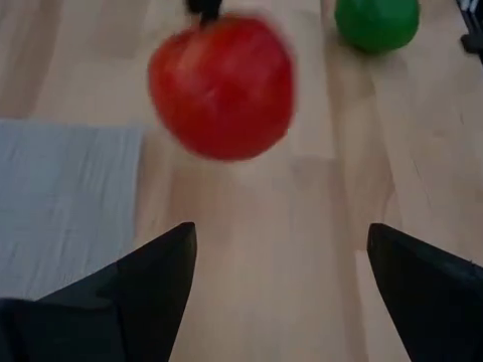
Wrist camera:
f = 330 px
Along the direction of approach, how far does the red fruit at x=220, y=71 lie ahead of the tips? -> ~0.060m
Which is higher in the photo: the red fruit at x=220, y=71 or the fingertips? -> the red fruit at x=220, y=71
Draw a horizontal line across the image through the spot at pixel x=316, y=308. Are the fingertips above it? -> yes
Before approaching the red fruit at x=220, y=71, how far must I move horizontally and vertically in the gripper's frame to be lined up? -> 0.027m to the left / 0.053m up
